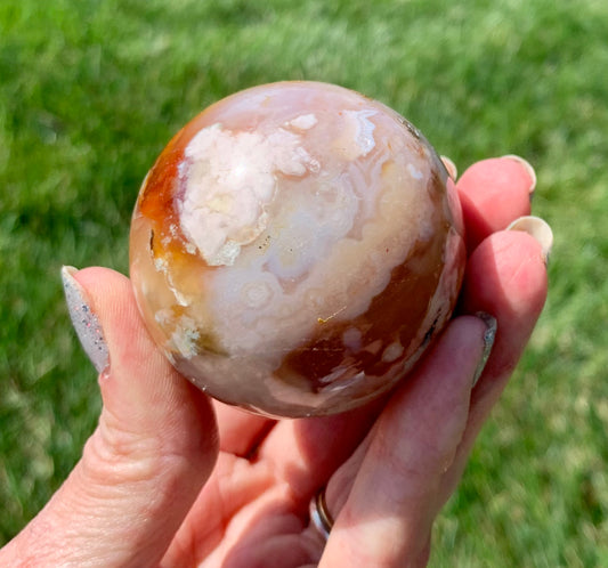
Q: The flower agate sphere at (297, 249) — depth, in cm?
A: Around 17.7 centimeters
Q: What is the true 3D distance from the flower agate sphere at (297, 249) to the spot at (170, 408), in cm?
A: Around 3.8 centimeters
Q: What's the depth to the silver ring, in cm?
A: Around 22.7 centimeters
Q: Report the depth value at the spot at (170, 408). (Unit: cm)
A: Around 19.4 centimeters
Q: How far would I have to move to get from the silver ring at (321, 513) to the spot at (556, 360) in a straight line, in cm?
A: Around 8.6 centimeters
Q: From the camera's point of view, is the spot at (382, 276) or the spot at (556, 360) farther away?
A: The spot at (556, 360)
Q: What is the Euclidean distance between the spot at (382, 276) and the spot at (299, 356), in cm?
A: Around 1.8 centimeters
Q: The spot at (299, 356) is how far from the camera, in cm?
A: Around 18.1 centimeters
